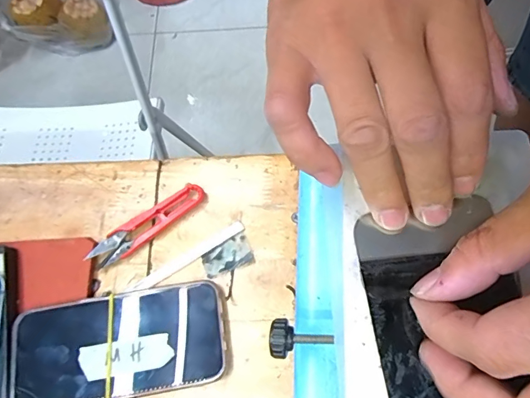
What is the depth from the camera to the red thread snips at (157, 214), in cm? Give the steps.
Opposite edges: (86, 260), (198, 185)
Physical size across the line of sight ≈ 11.0 cm
Apparent size = √((198 − 86)² + (260 − 185)²) = 135 px
Focal length ≈ 420 px
Depth = focal length × physical size / apparent size = 420 × 11.0 / 135 = 34.2 cm
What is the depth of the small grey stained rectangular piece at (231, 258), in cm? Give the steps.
Opposite edges: (203, 266), (250, 246)
Physical size across the line of sight ≈ 4.1 cm
Apparent size = √((250 − 203)² + (266 − 246)²) = 51 px
Depth = focal length × physical size / apparent size = 420 × 4.1 / 51 = 33.8 cm
